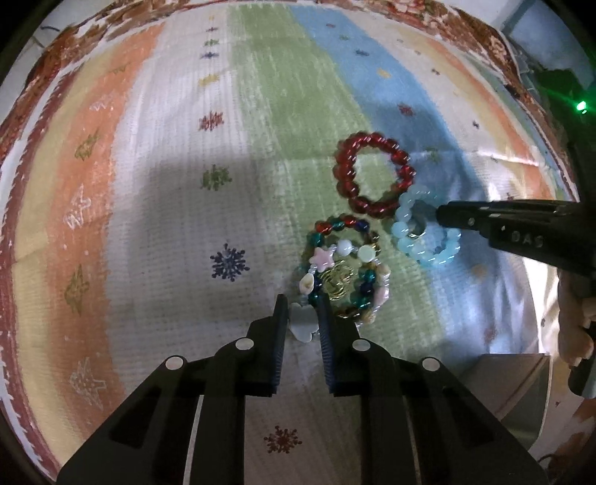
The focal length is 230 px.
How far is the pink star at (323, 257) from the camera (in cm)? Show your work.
Physical size ≈ 1.4 cm
Endpoints: (317, 270), (328, 249)
Size in pixels = √((328 − 317)² + (270 − 249)²) = 24 px
Depth = focal length × physical size / size in pixels = 230 × 1.4 / 24 = 13.4 cm
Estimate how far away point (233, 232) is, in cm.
13.6
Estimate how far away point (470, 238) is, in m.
0.166
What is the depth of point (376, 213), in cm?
15.6
